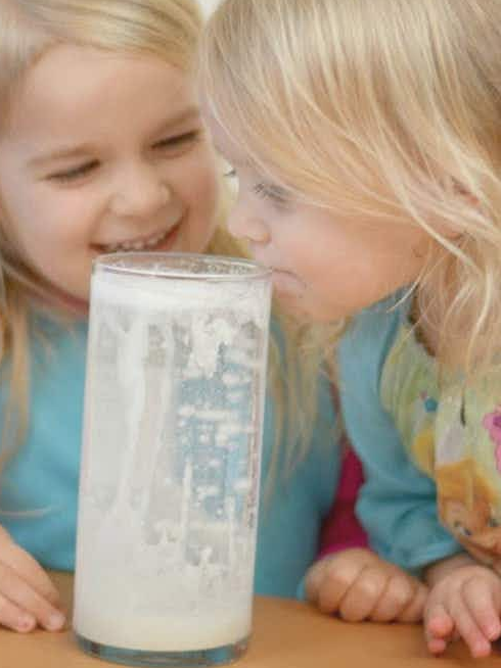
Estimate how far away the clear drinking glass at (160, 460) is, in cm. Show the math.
Opposite edges: (183, 256), (159, 666)
Real size ≈ 15.7 cm
Size in the image = √((183 − 159)² + (666 − 256)²) = 411 px
Focal length ≈ 2500 px
Distance = focal length × real size ÷ size in the image = 2500 × 15.7 ÷ 411 = 95.5 cm
